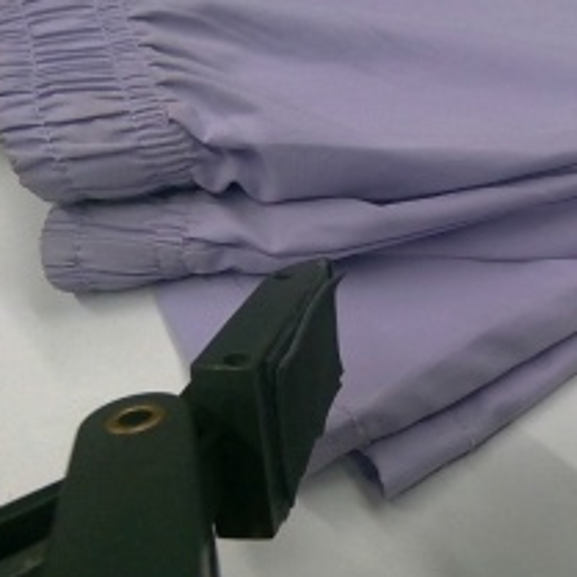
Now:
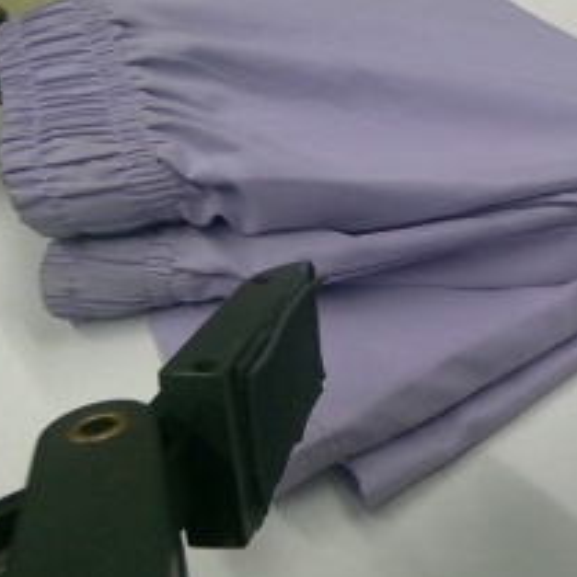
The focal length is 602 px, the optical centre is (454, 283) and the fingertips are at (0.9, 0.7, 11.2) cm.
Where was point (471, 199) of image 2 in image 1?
[506, 167]
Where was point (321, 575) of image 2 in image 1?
[338, 563]
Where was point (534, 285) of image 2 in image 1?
[568, 258]
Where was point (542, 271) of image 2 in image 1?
out of view
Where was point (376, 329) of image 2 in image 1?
[404, 304]
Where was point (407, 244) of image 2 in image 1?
[436, 214]
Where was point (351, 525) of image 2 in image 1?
[369, 514]
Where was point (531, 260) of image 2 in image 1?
[566, 230]
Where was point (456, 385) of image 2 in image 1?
[488, 363]
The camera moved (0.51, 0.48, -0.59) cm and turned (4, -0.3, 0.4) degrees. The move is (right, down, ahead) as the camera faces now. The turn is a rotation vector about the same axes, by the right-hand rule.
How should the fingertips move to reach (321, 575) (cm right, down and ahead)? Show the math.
In image 1: (338, 563)
Lens distortion: small
Without the rotation = (338, 563) rotated by (-4, 0.3, -0.4) degrees = (339, 616)
Shift in y = 616 - 575 = 41 px
Pixels from centre = 616 - 283 = 333 px
Depth = (focal length × move down - pixels from centre × move ahead) / shift = (602 × 0.48 - 333 × (-0.59)) / 41 = (288.96 - (-196.47)) / 41 = 485.43 / 41 = 11.8 cm
Right of the camera = (x - centre x) × depth / focal length = (321 - 454) × 11.8 / 602 = -2.6 cm
Down from the camera = (y - centre y) × depth / focal length = (575 - 283) × 11.8 / 602 = 5.7 cm
Offset = (right, down, depth) - fingertips = (-2.6, 5.7, 11.8) - (0.9, 0.7, 11.2) = (-3.5, 5.0, 0.6) cm
Is that point where the fingertips would close? no
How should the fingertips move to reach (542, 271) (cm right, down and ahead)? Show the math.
In image 1: out of view, so can't triangulate
Estimated depth ≈ 16.5 cm
Right of the camera = (x - centre x) × depth / focal length = (542 - 454) × 16.5 / 602 = 2.4 cm
Down from the camera = (y - centre y) × depth / focal length = (271 - 283) × 16.5 / 602 = -0.3 cm
Offset = (right, down, depth) - fingertips = (2.4, -0.3, 16.5) - (0.9, 0.7, 11.2) = (1.5, -1.0, 5.3) cm
Is that point where the fingertips would close? no
